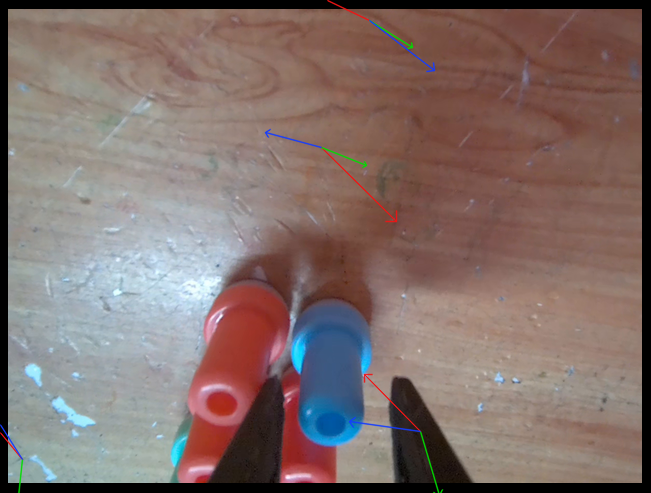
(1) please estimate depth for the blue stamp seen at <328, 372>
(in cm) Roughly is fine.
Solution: about 9 centimetres
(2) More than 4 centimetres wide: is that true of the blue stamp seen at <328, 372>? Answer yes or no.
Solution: no
